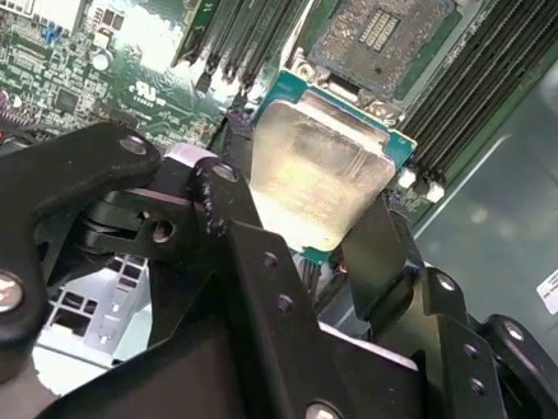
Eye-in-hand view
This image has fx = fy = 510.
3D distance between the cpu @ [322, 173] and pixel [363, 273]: 3.0 centimetres.
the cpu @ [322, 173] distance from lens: 14.5 centimetres.
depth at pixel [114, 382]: 6.2 centimetres.
